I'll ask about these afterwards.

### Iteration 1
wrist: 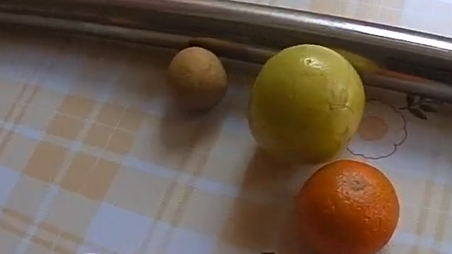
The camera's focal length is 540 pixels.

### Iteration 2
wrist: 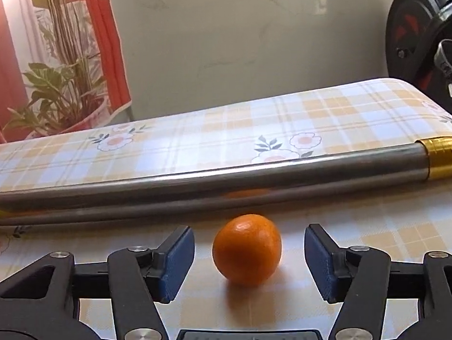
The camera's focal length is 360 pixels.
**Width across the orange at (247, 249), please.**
1.5 inches, roughly.

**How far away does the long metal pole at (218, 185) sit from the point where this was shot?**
That's 8.9 inches.

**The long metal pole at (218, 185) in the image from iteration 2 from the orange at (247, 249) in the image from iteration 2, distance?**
Just about 2.5 inches.

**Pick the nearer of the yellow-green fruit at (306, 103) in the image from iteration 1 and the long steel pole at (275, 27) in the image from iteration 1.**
Should be the yellow-green fruit.

